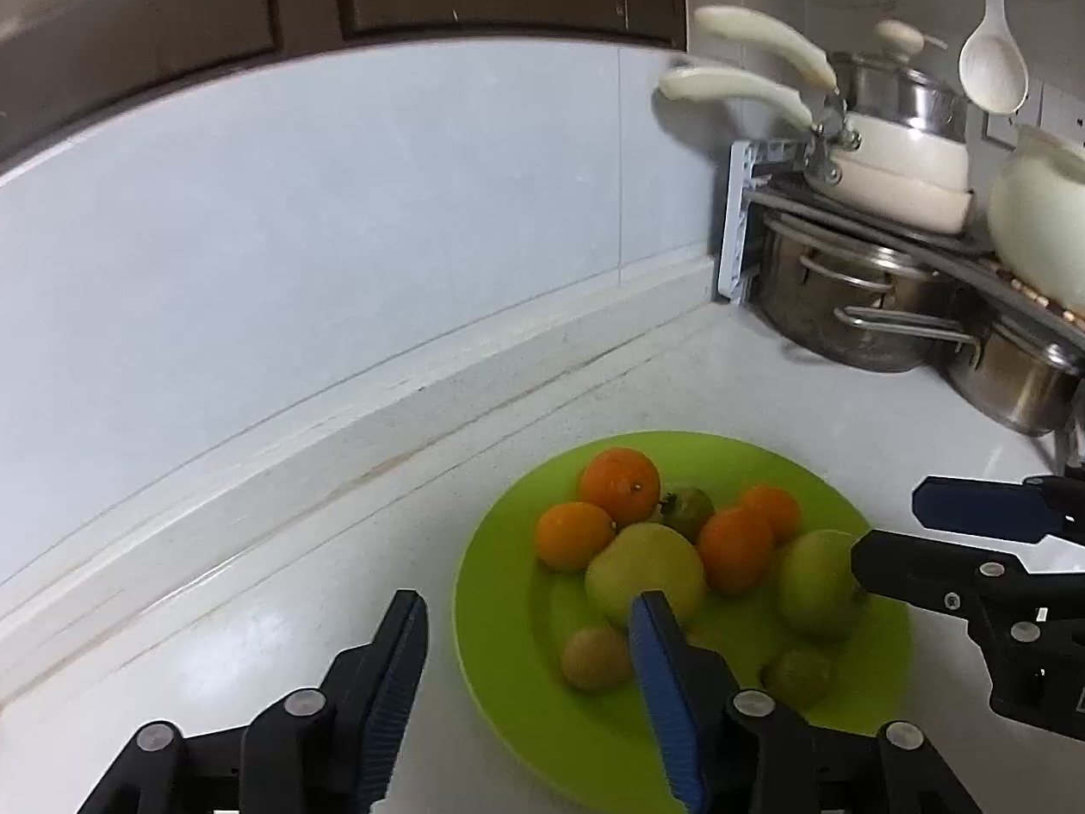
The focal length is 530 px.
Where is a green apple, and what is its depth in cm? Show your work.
Location: (647, 558)
Opposite edges: (584, 577), (703, 572)
Apparent size = √((703 - 584)² + (577 - 572)²) = 119 px
True size ≈ 5.1 cm
Distance = focal length × true size / apparent size = 530 × 5.1 / 119 = 22.7 cm
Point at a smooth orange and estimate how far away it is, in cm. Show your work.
Location: (618, 480)
Opposite edges: (591, 462), (655, 507)
Apparent size = √((655 - 591)² + (507 - 462)²) = 78 px
True size ≈ 4.0 cm
Distance = focal length × true size / apparent size = 530 × 4.0 / 78 = 27.2 cm
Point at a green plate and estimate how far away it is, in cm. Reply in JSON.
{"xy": [594, 748], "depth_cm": 18.3}
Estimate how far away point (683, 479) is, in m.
0.29
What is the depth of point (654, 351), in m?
0.43
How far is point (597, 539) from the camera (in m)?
0.24
